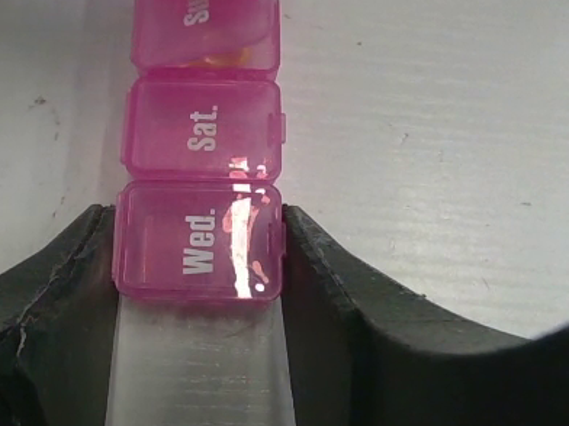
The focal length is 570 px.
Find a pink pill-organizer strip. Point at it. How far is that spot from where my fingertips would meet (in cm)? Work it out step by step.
Where the fingertips would meet: at (201, 221), depth ≈ 14.9 cm
Pink pill-organizer strip: at (198, 236), depth ≈ 13.2 cm
Forward = object depth - fingertip depth = 13.2 - 14.9 = -1.7 cm
Right of the fingertips ≈ -0.1 cm
Down from the fingertips ≈ 0.2 cm
Total distance = sqrt(forward^2 + right^2 + down^2) = sqrt((-1.7)^2 + (-0.1)^2 + 0.2^2) = 1.7 cm
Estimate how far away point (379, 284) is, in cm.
9.2
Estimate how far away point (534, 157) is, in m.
0.163
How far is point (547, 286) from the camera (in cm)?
15.1
